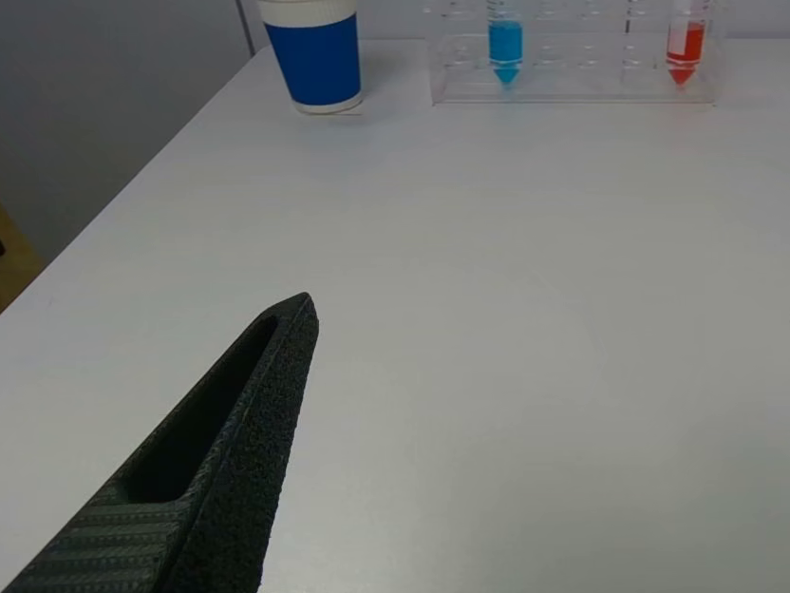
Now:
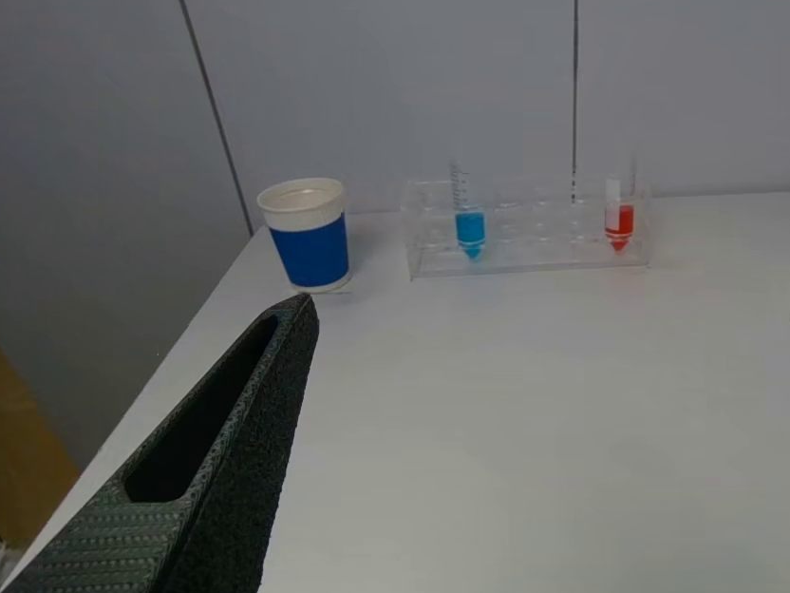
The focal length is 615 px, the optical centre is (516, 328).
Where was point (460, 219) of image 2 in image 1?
[495, 29]
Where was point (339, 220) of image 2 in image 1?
[349, 22]
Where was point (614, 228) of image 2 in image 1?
[678, 52]
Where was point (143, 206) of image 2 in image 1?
[132, 20]
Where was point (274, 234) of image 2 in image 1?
[272, 34]
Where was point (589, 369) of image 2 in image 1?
[641, 204]
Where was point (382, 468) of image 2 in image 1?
[386, 293]
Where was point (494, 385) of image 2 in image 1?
[525, 214]
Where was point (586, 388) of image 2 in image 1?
[637, 223]
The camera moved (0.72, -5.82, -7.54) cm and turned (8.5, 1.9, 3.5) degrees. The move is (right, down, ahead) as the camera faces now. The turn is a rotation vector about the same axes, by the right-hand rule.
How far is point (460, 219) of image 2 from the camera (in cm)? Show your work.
Same point in image 1: (495, 29)
Lens distortion: small
Without the rotation = (495, 29) rotated by (-8.5, -1.9, -3.5) degrees = (462, 137)
Parallax in y = 137 - 219 = -82 px
Pixels from centre = 137 - 328 = -191 px
Depth = (focal length · move down - pixels from centre · move ahead) / parallax = (615 · (-5.82) - (-191) · (-7.54)) / (-82) = (-3579.3 - 1440.14) / (-82) = -5019.44 / (-82) = 61.2 cm
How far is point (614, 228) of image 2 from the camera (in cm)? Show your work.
Same point in image 1: (678, 52)
Lens distortion: small
Without the rotation = (678, 52) rotated by (-8.5, -1.9, -3.5) degrees = (635, 149)
Parallax in y = 149 - 228 = -79 px
Pixels from centre = 149 - 328 = -179 px
Depth = (focal length · move down - pixels from centre · move ahead) / parallax = (615 · (-5.82) - (-179) · (-7.54)) / (-79) = (-3579.3 - 1349.66) / (-79) = -4928.96 / (-79) = 62.4 cm
